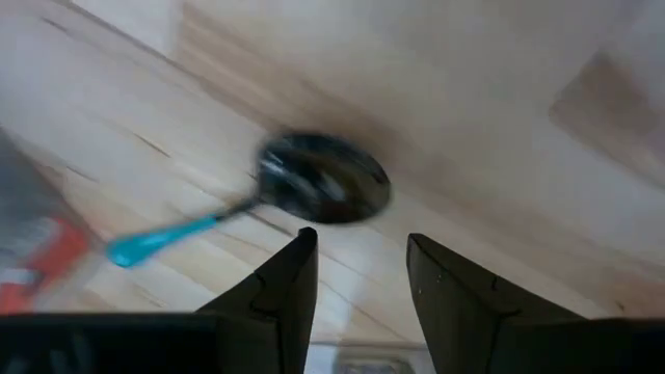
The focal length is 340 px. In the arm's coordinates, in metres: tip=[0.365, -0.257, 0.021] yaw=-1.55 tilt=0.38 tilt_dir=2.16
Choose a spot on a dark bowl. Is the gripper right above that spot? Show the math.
Dark bowl: at (323, 191)
Where the gripper would land: (374, 224)
Offset right in the picture ≈ -0.017 m
Offset up in the picture ≈ 0.014 m
Picture right, in the arm's axes = (cos(yaw), sin(yaw)) = (cos(-1.55), sin(-1.55)) = (0.021, -1.000)
Picture up, in the arm's axes = (-sin(yaw), cos(yaw)) = (1.000, 0.021)
Move = offset right · picture right + offset up · picture up = -0.017 · (0.021, -1.000) + 0.014 · (1.000, 0.021) = (0.014, 0.017) m
New position = tip + move = (0.365, -0.257) + (0.014, 0.017) = (0.379, -0.240) m
Distance to move = √(0.014² + 0.017²) = 0.022 m
Lined up (within 0.02 m)? 0.022 ≥ 0.02, so no
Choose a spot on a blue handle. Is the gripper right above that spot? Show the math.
Blue handle: at (156, 242)
Where the gripper would land: (374, 224)
Offset right in the picture ≈ -0.124 m
Offset up in the picture ≈ -0.052 m
Picture right, in the arm's axes = (cos(yaw), sin(yaw)) = (cos(-1.55), sin(-1.55)) = (0.021, -1.000)
Picture up, in the arm's axes = (-sin(yaw), cos(yaw)) = (1.000, 0.021)
Move = offset right · picture right + offset up · picture up = -0.124 · (0.021, -1.000) + (-0.052) · (1.000, 0.021) = (-0.055, 0.123) m
New position = tip + move = (0.365, -0.257) + (-0.055, 0.123) = (0.310, -0.134) m
Distance to move = √((-0.055)² + 0.123²) = 0.135 m
Lined up (within 0.02 m)? 0.135 ≥ 0.02, so no
